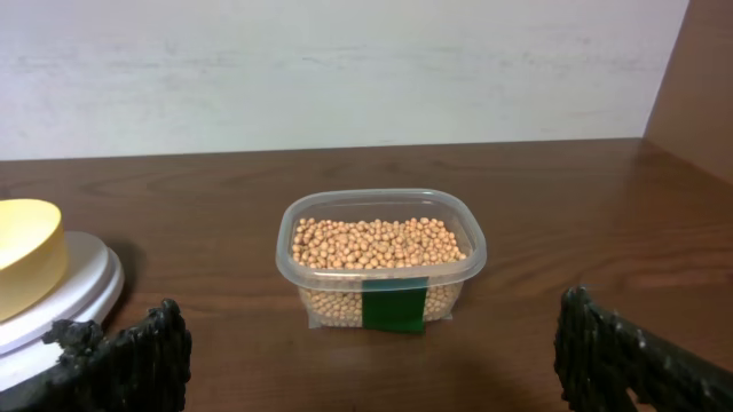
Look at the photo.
Operator: What is the forward (approach-axis) distance from the jaw tips to the bowl at (23,258)? I need it in centimeters. Tell me briefly.
Robot: 13.9 cm more.
Operator: How far are you from the scale at (70,290)? Measure from the fingertips. I need it in centimeters. Answer in a sentence.
Robot: I'd put it at 29.9 cm.
Operator: Is the tool tip left of the bowl at (23,258)? (yes/no)
Robot: no
